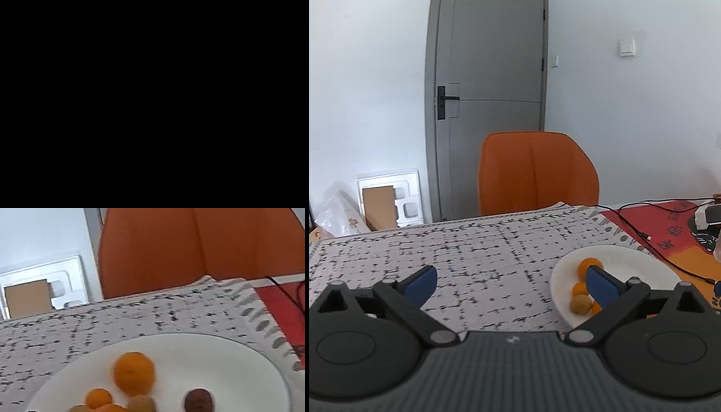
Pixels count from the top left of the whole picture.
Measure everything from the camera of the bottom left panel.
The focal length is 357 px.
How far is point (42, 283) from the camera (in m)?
1.713
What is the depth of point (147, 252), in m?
0.745
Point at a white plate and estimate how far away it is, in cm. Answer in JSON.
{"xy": [247, 368], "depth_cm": 28.8}
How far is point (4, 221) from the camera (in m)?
1.615
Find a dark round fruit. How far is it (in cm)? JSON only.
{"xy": [199, 404], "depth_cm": 26.9}
